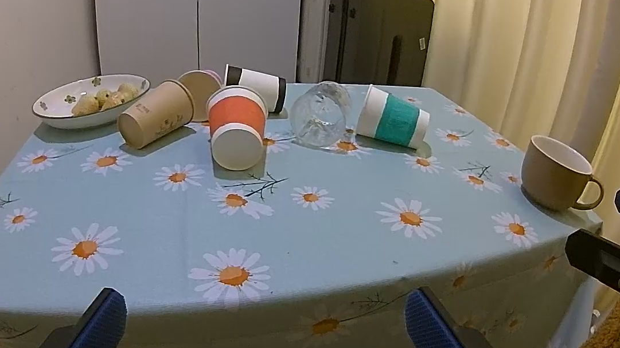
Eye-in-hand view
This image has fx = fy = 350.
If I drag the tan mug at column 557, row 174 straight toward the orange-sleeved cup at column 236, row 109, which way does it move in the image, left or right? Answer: left
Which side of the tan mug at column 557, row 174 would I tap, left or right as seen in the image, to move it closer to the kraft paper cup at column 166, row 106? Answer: right
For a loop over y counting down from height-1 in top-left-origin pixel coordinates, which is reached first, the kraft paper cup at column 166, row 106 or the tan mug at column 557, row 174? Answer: the tan mug
